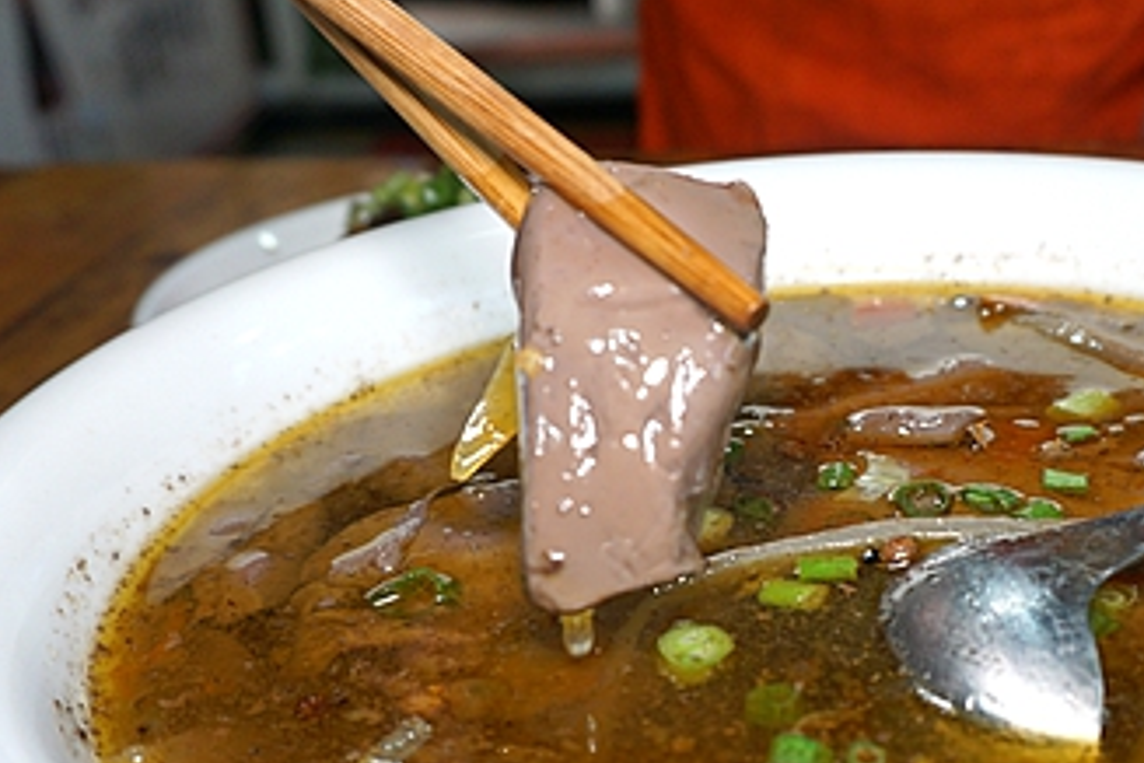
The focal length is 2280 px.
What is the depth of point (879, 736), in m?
0.333
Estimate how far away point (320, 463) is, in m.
0.410
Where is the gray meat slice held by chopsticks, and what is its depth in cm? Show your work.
Position in the image: (624, 390)
Opposite edges: (589, 607), (655, 169)
Apparent span = √((655 − 589)² + (607 − 169)²) = 443 px
Physical span ≈ 6.6 cm
Depth = focal length × physical span ÷ apparent span = 2280 × 6.6 ÷ 443 = 34.0 cm
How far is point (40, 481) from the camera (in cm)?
35.0
